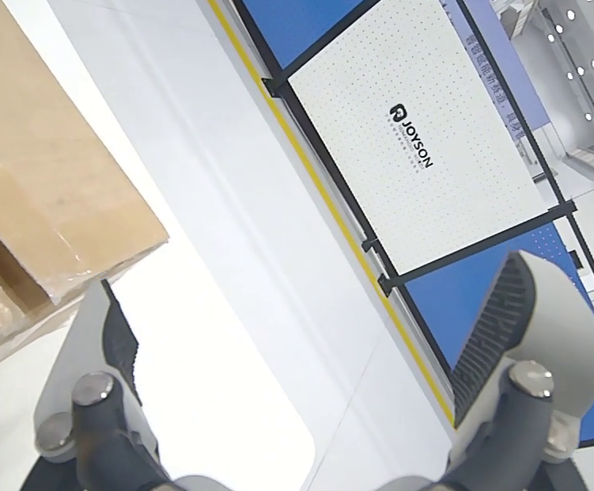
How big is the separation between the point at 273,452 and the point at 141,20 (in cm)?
189.4

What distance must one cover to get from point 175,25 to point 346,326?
175.6 centimetres

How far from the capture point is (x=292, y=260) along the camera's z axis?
6.083ft

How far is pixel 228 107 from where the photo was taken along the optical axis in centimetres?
198.1

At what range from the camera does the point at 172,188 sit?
1454mm

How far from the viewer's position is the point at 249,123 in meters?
2.076

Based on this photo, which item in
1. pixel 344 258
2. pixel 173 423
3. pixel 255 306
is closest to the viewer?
pixel 173 423

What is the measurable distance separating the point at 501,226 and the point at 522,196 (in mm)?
208

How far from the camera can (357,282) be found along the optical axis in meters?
2.281

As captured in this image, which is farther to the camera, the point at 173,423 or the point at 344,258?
the point at 344,258

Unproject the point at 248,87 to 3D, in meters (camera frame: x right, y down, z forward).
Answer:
(-0.296, -0.893, 2.233)

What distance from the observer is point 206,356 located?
48.4 cm

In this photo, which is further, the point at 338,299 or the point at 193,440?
the point at 338,299

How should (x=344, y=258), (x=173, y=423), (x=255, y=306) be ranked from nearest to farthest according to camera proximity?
(x=173, y=423) < (x=255, y=306) < (x=344, y=258)

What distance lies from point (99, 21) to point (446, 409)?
2.835m

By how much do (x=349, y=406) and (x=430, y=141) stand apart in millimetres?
1484

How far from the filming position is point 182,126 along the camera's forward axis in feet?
5.412

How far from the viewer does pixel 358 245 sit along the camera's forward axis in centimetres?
250.7

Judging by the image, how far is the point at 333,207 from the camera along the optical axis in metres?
2.464

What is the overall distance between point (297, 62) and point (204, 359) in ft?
7.315

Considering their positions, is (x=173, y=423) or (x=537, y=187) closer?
(x=173, y=423)

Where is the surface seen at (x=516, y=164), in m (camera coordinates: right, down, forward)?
(1.178, -0.419, 1.998)

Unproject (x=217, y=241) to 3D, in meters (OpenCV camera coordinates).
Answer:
(-0.316, 0.002, 1.519)
